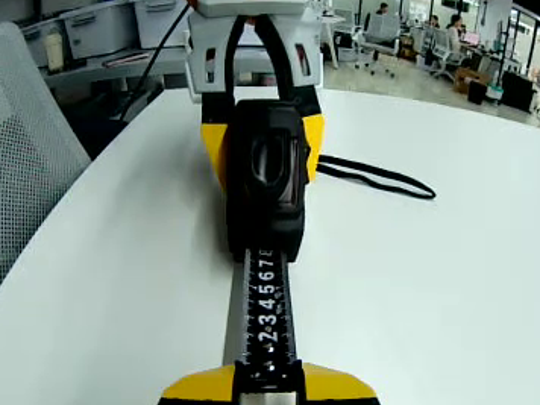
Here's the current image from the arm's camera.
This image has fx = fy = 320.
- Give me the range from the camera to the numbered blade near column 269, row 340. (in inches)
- Approx. 5.1 inches.
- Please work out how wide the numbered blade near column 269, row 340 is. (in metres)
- Approx. 0.021 metres.
